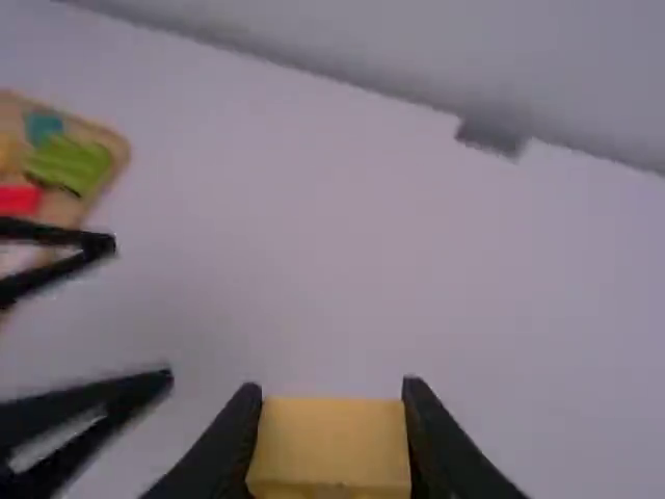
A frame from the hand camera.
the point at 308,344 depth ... 13 in
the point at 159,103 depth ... 20 in
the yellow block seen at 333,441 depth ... 3 in
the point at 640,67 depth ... 12 in
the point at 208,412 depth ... 13 in
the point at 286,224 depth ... 16 in
